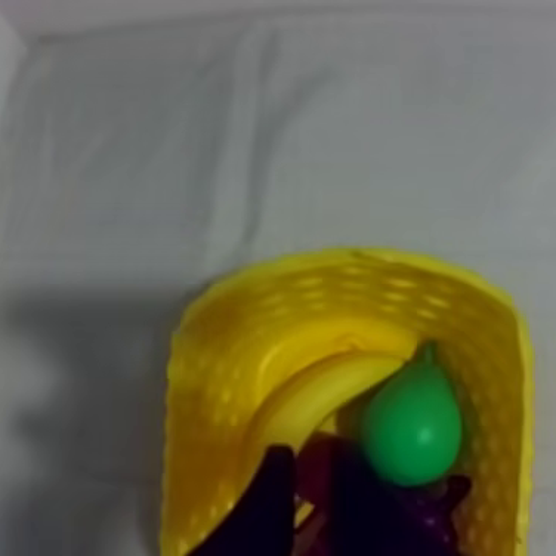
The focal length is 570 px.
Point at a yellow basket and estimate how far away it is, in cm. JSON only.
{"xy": [311, 303], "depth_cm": 33.6}
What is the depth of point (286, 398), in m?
0.35
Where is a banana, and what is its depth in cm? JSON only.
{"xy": [345, 374], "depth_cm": 34.7}
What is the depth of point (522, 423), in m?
0.28
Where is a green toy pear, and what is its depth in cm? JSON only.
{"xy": [410, 425], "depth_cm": 32.2}
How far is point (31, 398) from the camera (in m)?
0.40
